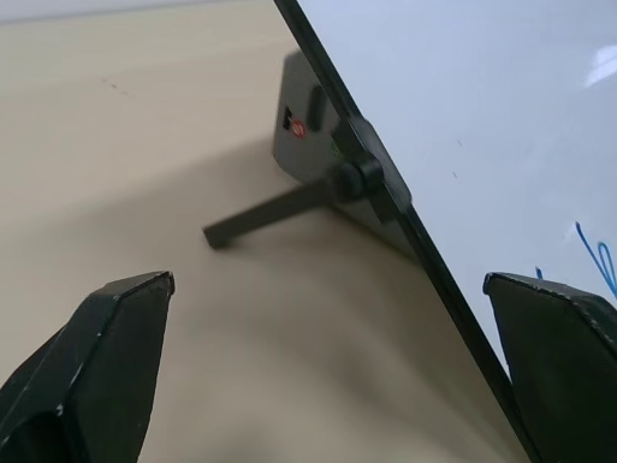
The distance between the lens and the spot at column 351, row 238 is 237 mm.
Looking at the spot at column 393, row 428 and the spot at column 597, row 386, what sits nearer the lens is the spot at column 597, row 386.
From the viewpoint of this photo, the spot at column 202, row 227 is 231 mm away.
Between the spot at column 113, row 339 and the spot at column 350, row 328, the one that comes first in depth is the spot at column 113, row 339.
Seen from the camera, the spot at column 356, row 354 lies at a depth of 183 mm.
